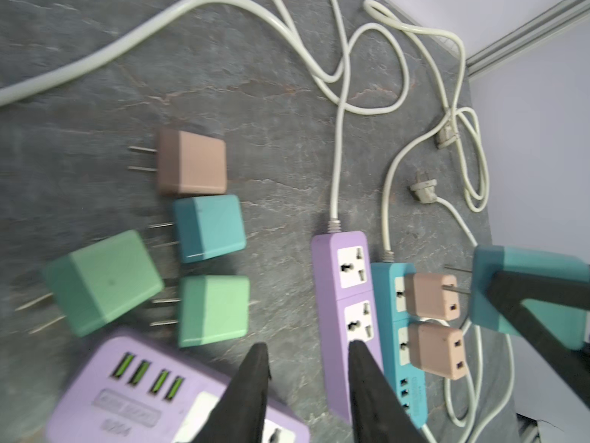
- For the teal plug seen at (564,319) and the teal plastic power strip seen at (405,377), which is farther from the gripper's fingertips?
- the teal plastic power strip
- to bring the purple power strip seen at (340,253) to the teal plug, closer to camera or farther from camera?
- closer
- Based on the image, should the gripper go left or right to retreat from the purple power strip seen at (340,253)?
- left
